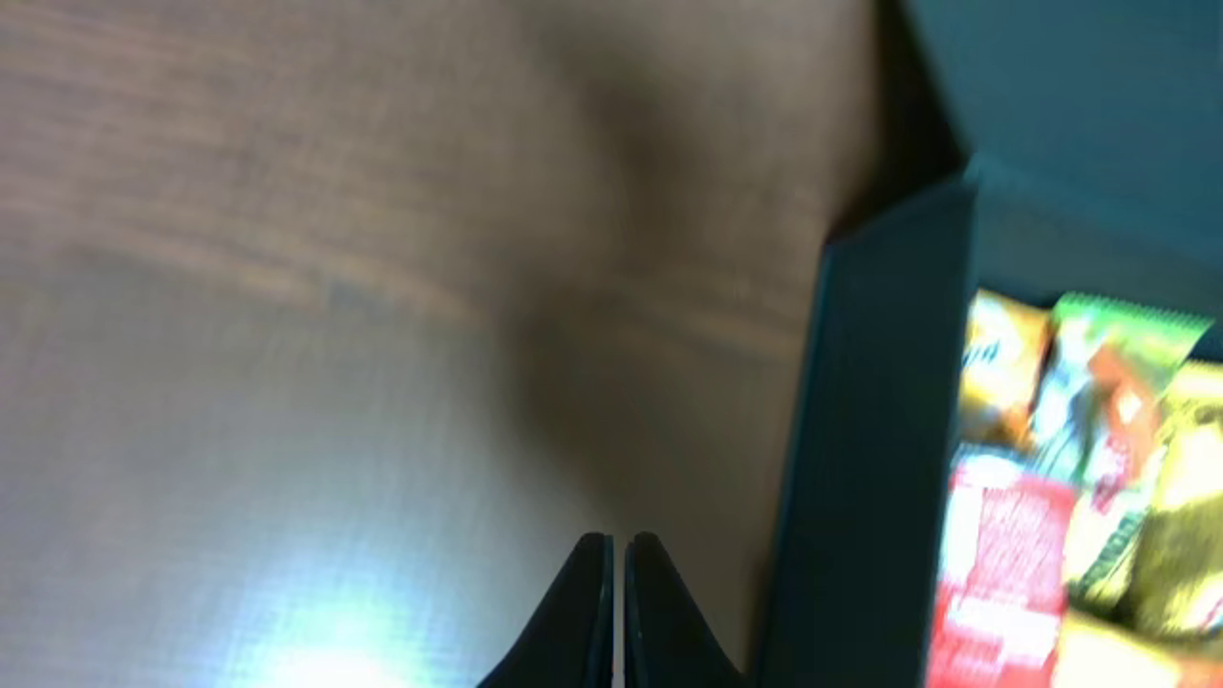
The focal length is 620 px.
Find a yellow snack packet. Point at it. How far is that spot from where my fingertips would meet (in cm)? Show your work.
Where the fingertips would meet: at (610, 564), depth ≈ 9.5 cm
Yellow snack packet: at (1178, 572), depth ≈ 22.7 cm
Ahead = object depth − fingertip depth = 22.7 − 9.5 = 13.2 cm
Right of the fingertips ≈ 20.9 cm
Down from the fingertips ≈ 5.0 cm
Total distance = √(ahead² + right² + down²) = √(13.2² + 20.9² + 5.0²) = 25.2 cm
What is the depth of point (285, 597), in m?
0.196
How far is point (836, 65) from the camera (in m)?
0.267
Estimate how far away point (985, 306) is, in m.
0.229
